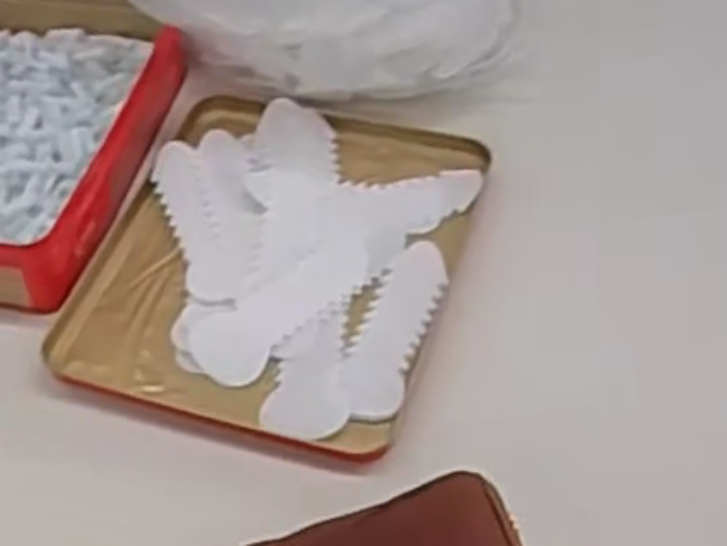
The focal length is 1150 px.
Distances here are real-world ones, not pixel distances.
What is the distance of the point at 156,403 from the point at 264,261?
10.9 cm

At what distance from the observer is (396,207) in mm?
699

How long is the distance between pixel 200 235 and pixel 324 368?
0.122 meters

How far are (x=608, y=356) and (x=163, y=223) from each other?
27.1cm

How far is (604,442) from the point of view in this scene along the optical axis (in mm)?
642

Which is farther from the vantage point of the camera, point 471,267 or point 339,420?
point 471,267

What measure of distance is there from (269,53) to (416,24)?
0.096m

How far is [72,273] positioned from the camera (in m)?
0.653

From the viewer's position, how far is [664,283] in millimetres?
675

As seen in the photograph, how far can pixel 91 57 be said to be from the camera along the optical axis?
2.524 feet

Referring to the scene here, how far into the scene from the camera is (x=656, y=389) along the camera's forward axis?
25.55 inches

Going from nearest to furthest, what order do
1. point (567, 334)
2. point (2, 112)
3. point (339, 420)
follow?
point (339, 420) → point (567, 334) → point (2, 112)

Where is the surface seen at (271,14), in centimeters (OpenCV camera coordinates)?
(-5.5, -15.4, 68.4)

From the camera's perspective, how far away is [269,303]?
2.124ft

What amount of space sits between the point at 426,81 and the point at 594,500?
28.8 cm

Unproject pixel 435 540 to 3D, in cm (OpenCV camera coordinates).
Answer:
(2.7, 10.0, 43.3)

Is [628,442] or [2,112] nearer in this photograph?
[628,442]

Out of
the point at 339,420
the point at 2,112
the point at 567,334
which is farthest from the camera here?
the point at 2,112

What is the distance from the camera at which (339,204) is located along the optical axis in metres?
0.701

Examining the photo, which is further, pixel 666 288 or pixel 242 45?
pixel 242 45

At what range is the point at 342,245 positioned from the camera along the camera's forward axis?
2.220 feet

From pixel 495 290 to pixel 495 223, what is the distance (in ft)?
0.172

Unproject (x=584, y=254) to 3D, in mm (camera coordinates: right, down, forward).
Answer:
(129, -11, 689)
